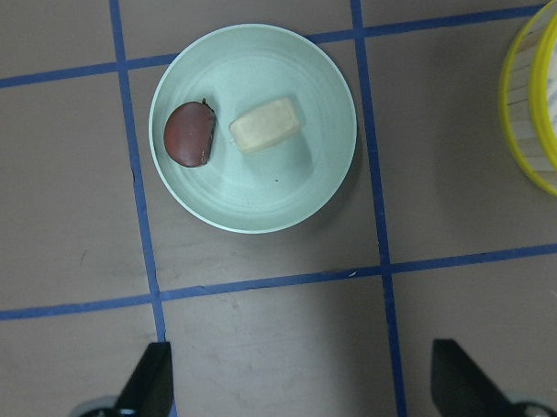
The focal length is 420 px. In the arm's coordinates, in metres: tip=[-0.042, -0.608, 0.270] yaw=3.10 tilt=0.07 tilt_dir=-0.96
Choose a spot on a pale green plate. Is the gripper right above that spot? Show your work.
Pale green plate: at (243, 66)
Spot straight below the gripper: (290, 241)
Gap right in the picture ≈ -0.046 m
Gap up in the picture ≈ 0.177 m
Picture right, in the arm's axes = (cos(yaw), sin(yaw)) = (cos(3.10), sin(3.10)) = (-0.999, 0.042)
Picture up, in the arm's axes = (-sin(yaw), cos(yaw)) = (-0.042, -0.999)
Move = gap right × picture right + gap up × picture up = -0.046 × (-0.999, 0.042) + 0.177 × (-0.042, -0.999) = (0.039, -0.179) m
Target = tip + move = (-0.042, -0.608) + (0.039, -0.179) = (-0.003, -0.787) m
Length of the move = √(0.039² + (-0.179)²) = 0.183 m
Lined up (within 0.02 m)? 0.183 ≥ 0.02, so no
